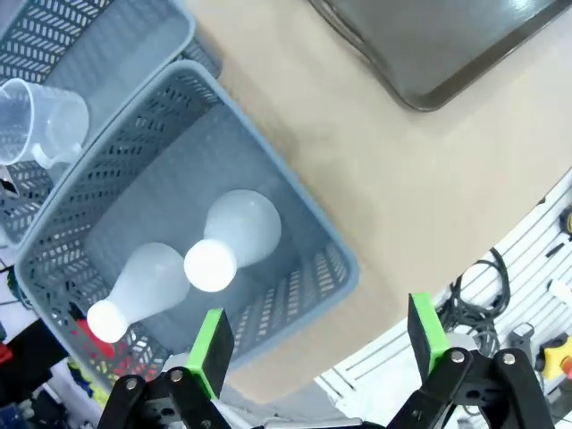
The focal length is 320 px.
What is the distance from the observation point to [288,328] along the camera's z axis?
253 mm

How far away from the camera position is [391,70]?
0.319m

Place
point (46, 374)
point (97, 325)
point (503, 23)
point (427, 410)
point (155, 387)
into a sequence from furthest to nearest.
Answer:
1. point (46, 374)
2. point (503, 23)
3. point (97, 325)
4. point (155, 387)
5. point (427, 410)

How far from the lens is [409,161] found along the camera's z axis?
1.125 feet

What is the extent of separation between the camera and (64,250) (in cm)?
34.8

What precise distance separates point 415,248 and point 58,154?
0.429 metres

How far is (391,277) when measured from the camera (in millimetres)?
370

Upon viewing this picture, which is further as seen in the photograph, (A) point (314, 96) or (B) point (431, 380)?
(A) point (314, 96)

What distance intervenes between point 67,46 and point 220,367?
454 mm

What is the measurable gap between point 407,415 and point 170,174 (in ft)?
1.151

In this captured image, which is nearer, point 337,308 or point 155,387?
point 155,387

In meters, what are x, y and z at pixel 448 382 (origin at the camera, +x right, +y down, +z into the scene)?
(0.045, 0.045, 0.075)

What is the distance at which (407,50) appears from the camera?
0.313 metres

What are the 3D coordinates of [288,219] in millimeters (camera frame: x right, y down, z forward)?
(1, 0, 359)

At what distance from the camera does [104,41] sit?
329mm

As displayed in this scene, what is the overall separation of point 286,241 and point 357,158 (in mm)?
121

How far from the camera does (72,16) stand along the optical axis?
0.942 ft

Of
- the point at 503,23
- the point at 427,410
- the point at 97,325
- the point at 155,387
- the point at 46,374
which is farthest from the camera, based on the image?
the point at 46,374

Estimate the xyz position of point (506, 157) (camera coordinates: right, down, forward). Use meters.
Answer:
(0.269, -0.076, 0.331)

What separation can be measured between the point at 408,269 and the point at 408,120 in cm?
17.4

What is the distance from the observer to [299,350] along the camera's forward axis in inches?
15.74

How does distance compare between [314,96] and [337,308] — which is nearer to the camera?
[314,96]

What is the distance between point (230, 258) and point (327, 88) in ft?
0.712
